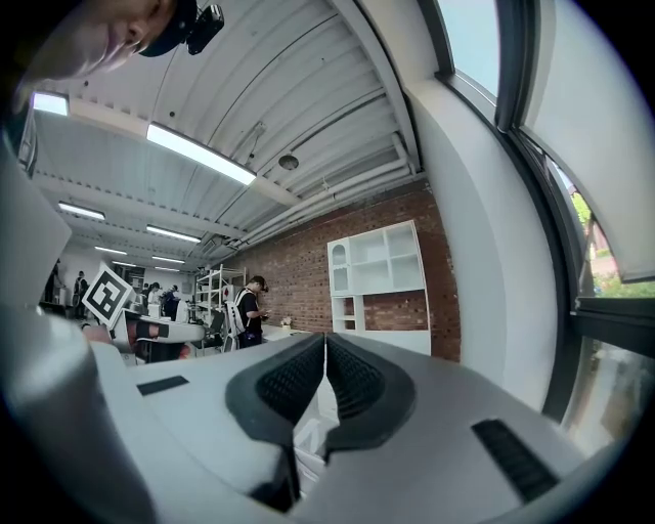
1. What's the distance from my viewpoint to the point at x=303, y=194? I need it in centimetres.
240.2 centimetres.
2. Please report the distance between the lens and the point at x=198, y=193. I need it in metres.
1.953 metres.
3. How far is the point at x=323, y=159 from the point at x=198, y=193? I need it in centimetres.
207.4 centimetres.
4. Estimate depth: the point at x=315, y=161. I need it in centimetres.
174.8 centimetres.
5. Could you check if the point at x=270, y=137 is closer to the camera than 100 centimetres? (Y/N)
N.
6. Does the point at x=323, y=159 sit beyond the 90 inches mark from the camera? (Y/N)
N.
